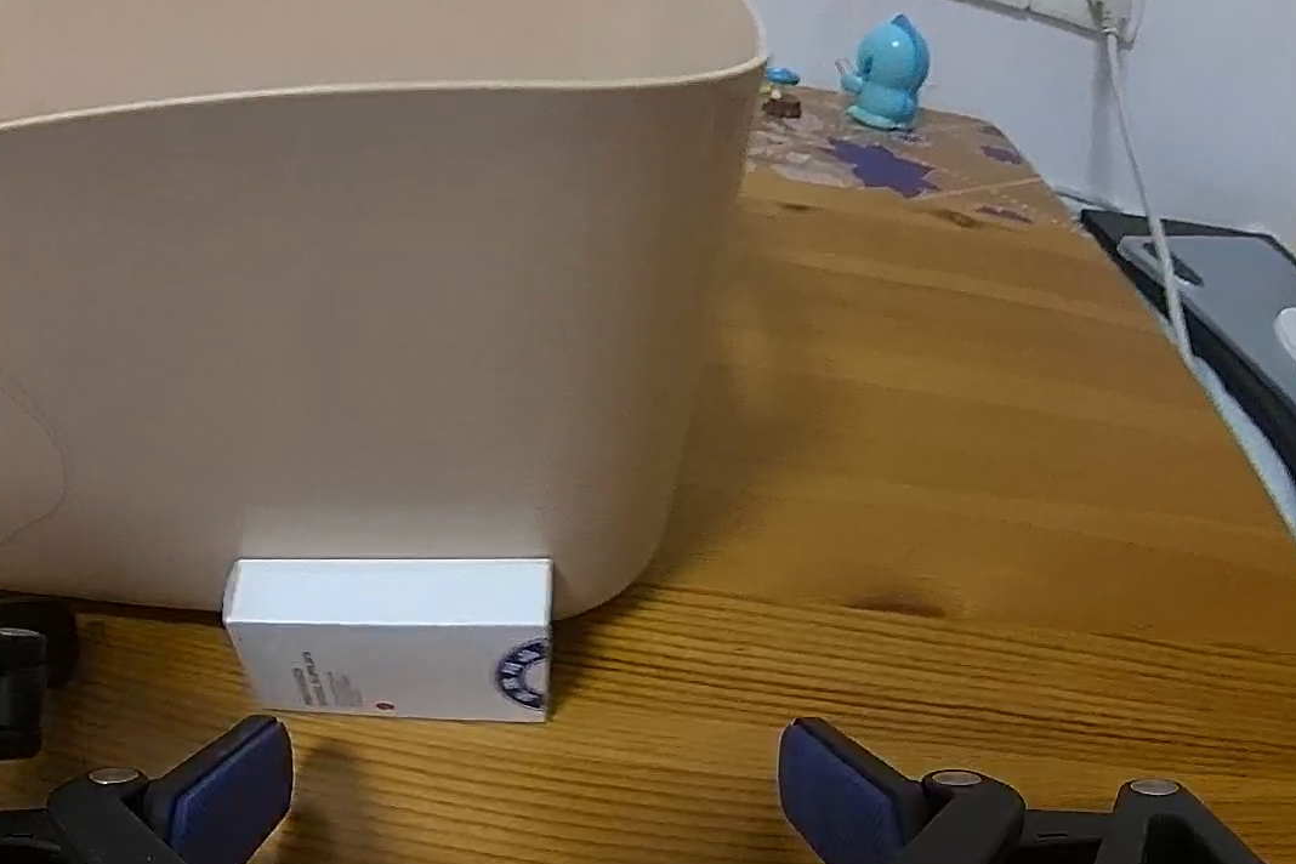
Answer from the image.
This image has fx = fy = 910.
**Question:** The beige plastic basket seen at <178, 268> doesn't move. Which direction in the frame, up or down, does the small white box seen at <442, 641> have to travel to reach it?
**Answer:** Up.

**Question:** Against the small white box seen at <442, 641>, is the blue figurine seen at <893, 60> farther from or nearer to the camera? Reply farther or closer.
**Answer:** Farther.

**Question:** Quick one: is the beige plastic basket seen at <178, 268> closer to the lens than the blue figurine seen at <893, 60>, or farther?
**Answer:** Closer.

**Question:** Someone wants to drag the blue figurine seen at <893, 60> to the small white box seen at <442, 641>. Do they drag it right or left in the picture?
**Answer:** Left.

